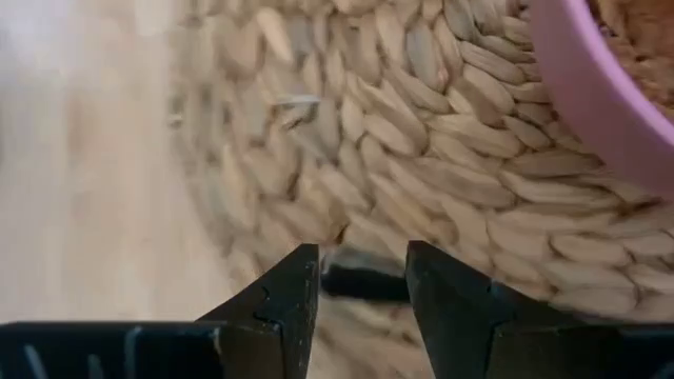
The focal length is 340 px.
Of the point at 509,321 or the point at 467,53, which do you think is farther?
the point at 467,53

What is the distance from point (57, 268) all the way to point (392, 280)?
0.585 feet

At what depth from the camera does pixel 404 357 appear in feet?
0.473

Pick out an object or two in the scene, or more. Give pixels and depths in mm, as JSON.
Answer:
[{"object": "metal spoon", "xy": [363, 283], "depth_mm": 147}]

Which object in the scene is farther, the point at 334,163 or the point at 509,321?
the point at 334,163

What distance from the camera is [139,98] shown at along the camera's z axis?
0.608ft

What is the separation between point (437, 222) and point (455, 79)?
62mm

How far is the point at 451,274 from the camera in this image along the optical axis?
79 millimetres

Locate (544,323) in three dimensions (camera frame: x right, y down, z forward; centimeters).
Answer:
(3.6, 2.2, 5.7)

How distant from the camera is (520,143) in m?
0.138

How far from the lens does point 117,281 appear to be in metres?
0.175

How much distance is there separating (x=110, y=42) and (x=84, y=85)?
2.9 cm

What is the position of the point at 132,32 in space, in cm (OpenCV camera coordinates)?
(-11.6, -9.1, 19.3)

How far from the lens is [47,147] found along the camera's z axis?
0.191 metres

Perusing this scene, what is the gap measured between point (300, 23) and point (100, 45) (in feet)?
0.404

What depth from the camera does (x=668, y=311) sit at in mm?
123

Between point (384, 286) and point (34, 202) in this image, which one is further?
point (34, 202)

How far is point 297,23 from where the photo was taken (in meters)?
0.165
